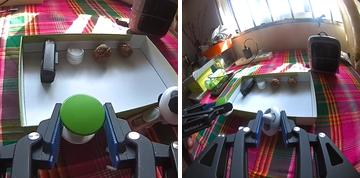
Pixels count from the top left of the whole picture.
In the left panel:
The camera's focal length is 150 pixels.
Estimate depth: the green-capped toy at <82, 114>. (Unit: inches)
About 4 inches.
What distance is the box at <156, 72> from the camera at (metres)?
The camera is 0.26 metres from the box at <156, 72>.
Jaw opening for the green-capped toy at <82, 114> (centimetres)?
It measures about 3 centimetres.
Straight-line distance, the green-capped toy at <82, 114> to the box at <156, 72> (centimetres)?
Somewhere around 22 centimetres.
